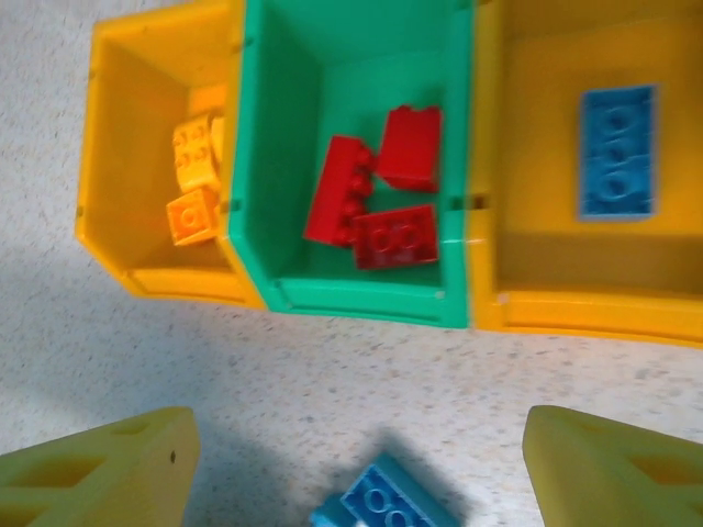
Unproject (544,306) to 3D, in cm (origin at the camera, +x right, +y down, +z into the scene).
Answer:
(8.8, 1.8, 19.8)

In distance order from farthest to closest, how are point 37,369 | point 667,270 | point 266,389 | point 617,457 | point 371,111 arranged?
point 37,369 → point 266,389 → point 371,111 → point 667,270 → point 617,457

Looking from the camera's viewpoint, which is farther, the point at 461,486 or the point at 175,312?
the point at 175,312

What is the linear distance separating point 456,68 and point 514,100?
3.18 inches

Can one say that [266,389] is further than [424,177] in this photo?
Yes

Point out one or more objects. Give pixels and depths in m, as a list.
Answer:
- loose blue brick (385,505): 0.242 m

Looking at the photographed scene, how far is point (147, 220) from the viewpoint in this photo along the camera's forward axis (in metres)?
0.315

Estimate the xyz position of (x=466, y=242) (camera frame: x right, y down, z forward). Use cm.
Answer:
(4.7, -1.1, 17.9)

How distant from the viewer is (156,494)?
76 mm

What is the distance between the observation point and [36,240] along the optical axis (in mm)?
407

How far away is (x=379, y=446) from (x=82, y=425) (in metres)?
0.270

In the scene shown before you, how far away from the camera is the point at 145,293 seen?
310mm

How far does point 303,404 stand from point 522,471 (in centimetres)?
13.9

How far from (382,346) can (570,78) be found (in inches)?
7.46

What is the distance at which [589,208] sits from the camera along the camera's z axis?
21.1 cm

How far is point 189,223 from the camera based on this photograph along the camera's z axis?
1.013ft

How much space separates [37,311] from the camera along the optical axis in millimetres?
400

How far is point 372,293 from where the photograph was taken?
0.229m
